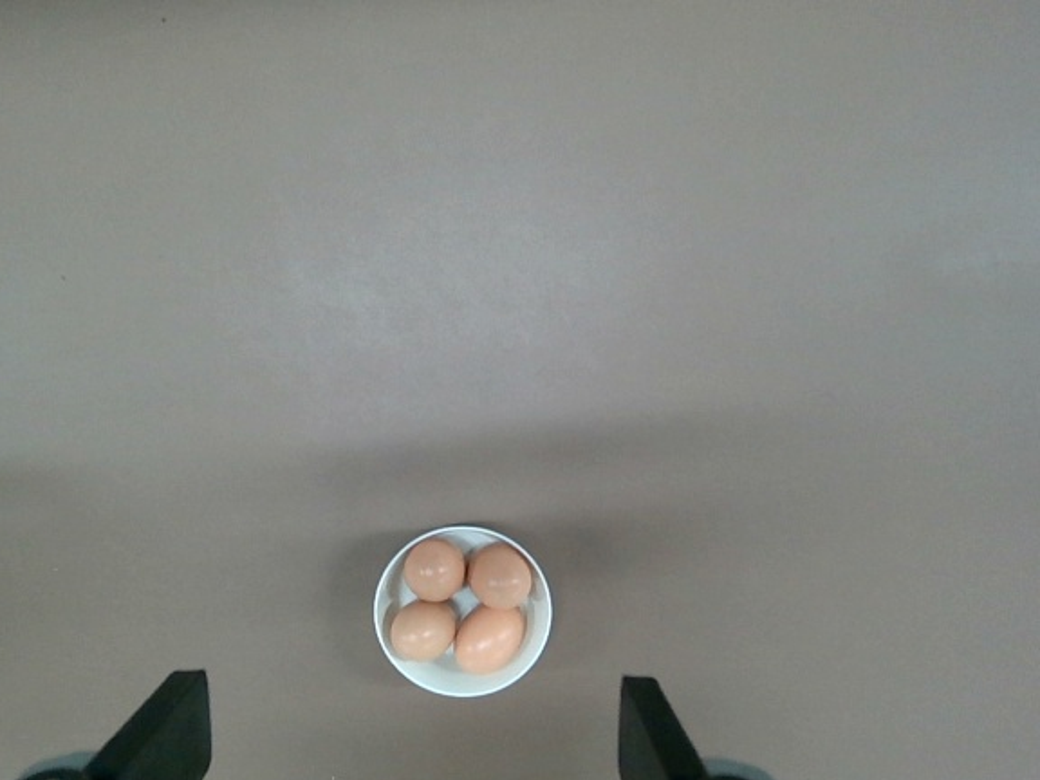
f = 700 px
(1) If the ratio of the length of the egg near (492,632) to the length of the bowl near (439,676) were reported as greater than 1, would that be an error?
Solution: Yes.
(2) Is this statement false or true: the bowl near (439,676) is larger than the egg near (492,632) in real life?
Solution: True.
